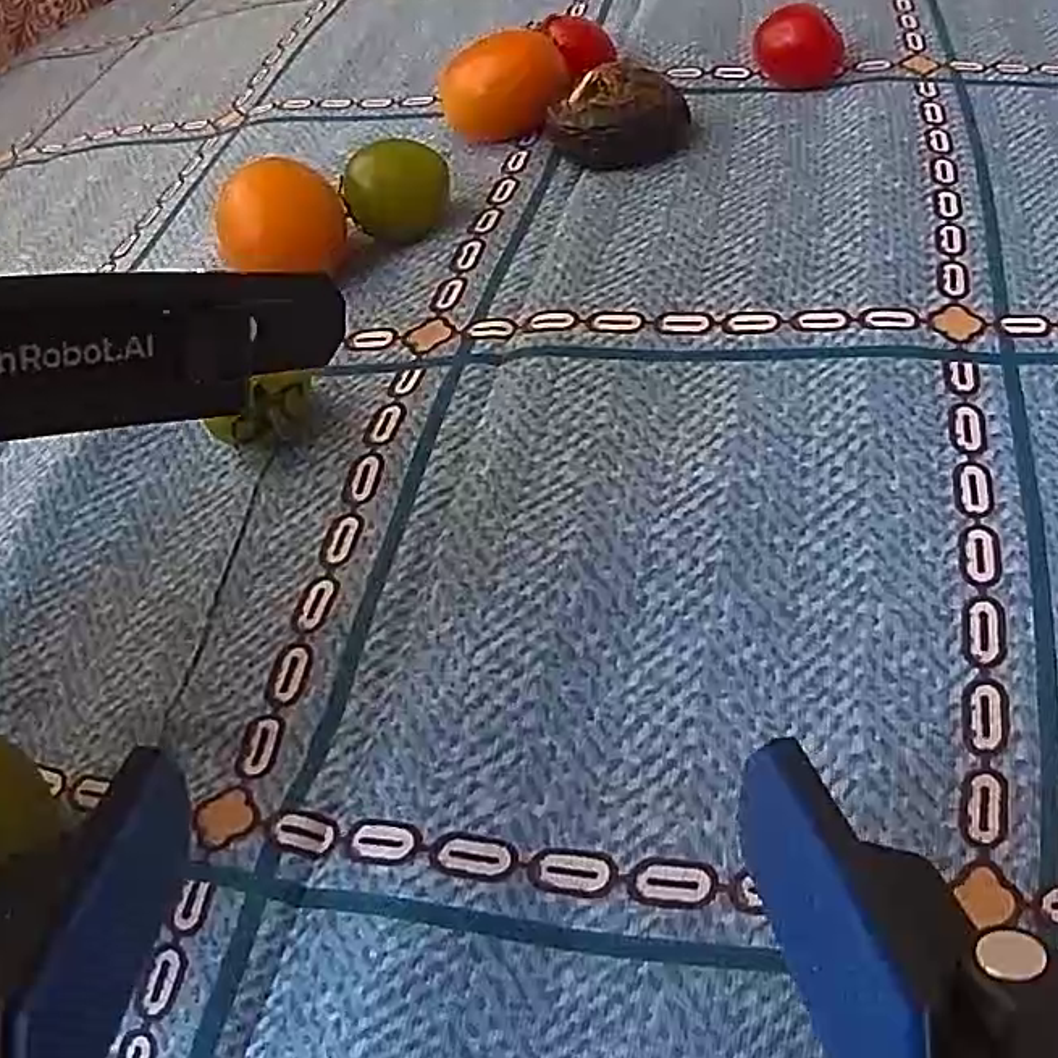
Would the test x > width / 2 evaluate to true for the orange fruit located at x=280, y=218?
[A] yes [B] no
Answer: B
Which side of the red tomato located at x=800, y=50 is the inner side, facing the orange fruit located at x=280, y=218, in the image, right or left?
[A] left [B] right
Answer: A
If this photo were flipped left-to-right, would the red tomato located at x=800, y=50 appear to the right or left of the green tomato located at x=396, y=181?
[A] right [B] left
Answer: B
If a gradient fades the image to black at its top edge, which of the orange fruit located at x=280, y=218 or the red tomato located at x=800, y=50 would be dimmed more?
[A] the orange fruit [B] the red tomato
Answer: B
